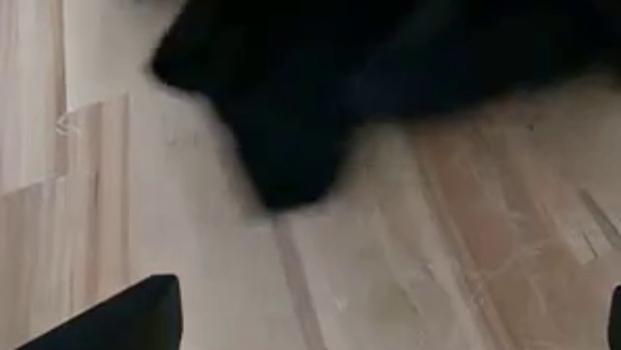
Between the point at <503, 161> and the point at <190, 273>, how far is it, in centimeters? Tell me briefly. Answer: Just about 13 centimeters.
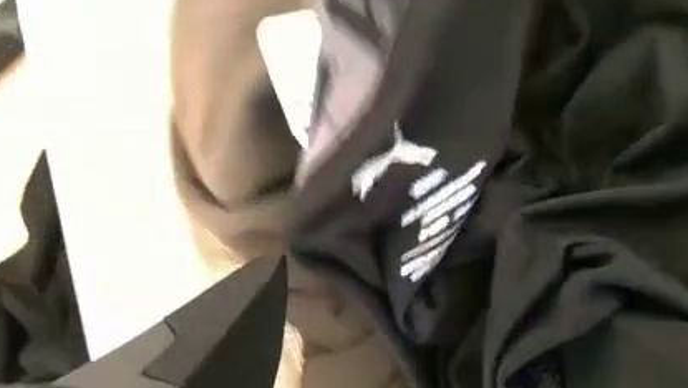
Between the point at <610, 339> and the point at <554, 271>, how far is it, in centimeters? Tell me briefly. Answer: Just about 2 centimeters.
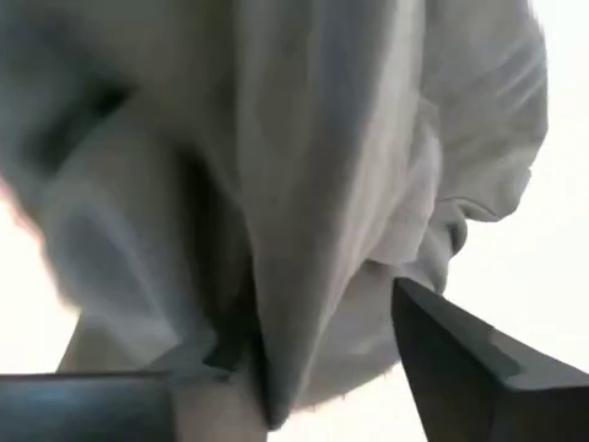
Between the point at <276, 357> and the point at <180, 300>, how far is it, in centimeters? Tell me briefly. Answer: Just about 3 centimeters.
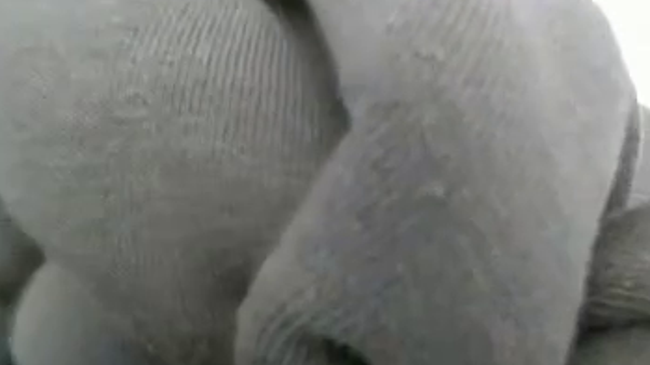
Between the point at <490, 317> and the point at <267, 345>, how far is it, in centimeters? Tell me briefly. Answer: Just about 2 centimeters.
